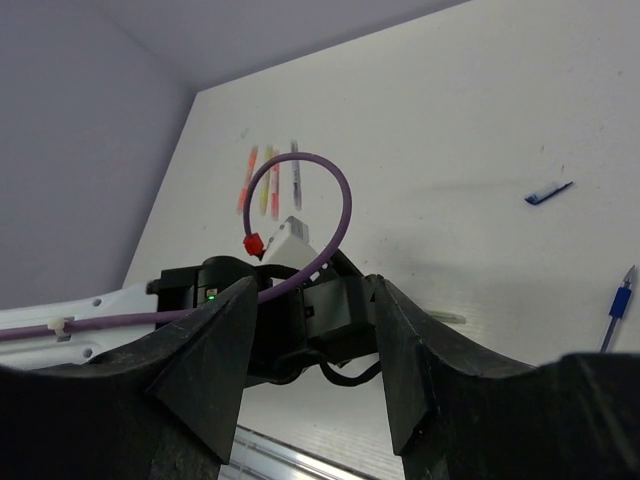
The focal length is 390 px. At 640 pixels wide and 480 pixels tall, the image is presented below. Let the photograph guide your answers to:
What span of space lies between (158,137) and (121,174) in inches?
5.39

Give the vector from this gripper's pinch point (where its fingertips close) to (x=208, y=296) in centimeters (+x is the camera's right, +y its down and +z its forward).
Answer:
(-7.3, 2.0, 10.9)

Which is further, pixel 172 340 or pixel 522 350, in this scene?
pixel 522 350

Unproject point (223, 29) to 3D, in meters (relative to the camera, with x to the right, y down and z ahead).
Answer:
(-0.220, -0.439, 0.820)

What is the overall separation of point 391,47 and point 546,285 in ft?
1.592

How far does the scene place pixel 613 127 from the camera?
43.4 cm

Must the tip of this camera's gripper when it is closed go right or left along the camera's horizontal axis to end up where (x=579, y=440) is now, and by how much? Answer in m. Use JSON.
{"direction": "right", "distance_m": 0.026}

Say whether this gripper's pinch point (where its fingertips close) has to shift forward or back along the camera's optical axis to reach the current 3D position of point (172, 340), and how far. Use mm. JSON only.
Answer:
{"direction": "back", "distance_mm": 64}

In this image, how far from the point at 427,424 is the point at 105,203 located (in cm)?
94.6

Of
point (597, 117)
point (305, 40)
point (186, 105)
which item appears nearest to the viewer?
point (597, 117)

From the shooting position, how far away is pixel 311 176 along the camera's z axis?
667mm

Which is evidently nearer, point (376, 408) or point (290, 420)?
point (376, 408)

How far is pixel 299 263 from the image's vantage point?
40.4 cm

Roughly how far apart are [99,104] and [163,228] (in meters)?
0.304

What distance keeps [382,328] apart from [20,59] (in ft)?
3.055

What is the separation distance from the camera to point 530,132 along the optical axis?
48.5 cm

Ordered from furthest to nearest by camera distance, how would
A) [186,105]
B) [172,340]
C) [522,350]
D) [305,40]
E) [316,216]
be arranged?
[186,105]
[305,40]
[316,216]
[522,350]
[172,340]

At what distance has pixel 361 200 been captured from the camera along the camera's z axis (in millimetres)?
589

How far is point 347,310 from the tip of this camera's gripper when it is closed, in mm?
119

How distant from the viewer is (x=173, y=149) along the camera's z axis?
3.271 ft

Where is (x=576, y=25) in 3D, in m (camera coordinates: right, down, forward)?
(0.324, -0.277, 0.506)

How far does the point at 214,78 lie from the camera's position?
3.203 feet

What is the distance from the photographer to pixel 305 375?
52.8 cm

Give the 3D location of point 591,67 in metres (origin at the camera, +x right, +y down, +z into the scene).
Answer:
(0.321, -0.208, 0.474)

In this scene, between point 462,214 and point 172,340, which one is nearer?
point 172,340

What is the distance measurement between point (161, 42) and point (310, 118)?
0.457 metres

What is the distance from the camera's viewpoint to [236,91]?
36.06 inches
